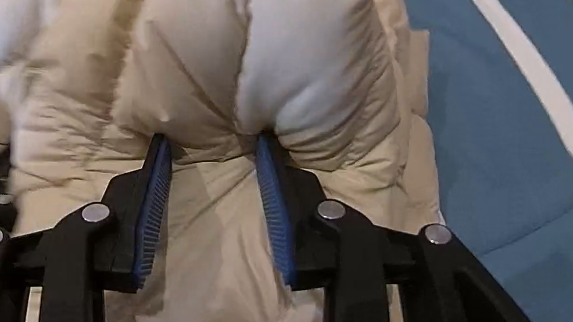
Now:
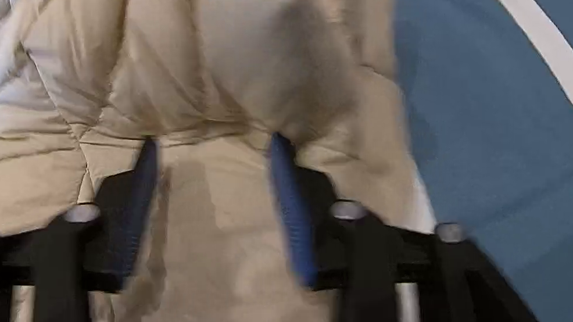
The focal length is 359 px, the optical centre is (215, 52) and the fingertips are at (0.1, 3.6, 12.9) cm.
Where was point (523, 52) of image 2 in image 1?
[525, 96]
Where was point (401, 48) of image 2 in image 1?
[425, 90]
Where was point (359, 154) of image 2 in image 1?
[397, 184]
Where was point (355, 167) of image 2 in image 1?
[395, 198]
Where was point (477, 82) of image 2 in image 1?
[490, 124]
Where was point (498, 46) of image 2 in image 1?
[505, 90]
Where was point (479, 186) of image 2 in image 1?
[488, 218]
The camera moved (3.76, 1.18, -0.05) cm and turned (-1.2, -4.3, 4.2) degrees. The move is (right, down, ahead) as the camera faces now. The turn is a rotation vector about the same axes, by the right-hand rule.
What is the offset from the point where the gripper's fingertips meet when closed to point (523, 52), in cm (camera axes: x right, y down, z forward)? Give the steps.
Match in image 1: (525, 96)
Lens distortion: too large to triangulate
Estimated depth ≈ 15.1 cm
Right of the camera ≈ 17.9 cm
Down from the camera ≈ 0.0 cm
Offset = (right, down, depth) - fingertips = (17.9, 0.0, 15.1) - (0.1, 3.6, 12.9) = (17.8, -3.6, 2.2) cm
Between the fingers? no
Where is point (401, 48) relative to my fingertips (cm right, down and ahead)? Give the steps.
Match in image 1: (425, 90)
Lens distortion: too large to triangulate
Estimated depth ≈ 18.9 cm
Right of the camera ≈ 10.8 cm
Down from the camera ≈ -0.2 cm
Offset = (right, down, depth) - fingertips = (10.8, -0.2, 18.9) - (0.1, 3.6, 12.9) = (10.7, -3.8, 6.0) cm
Between the fingers? no
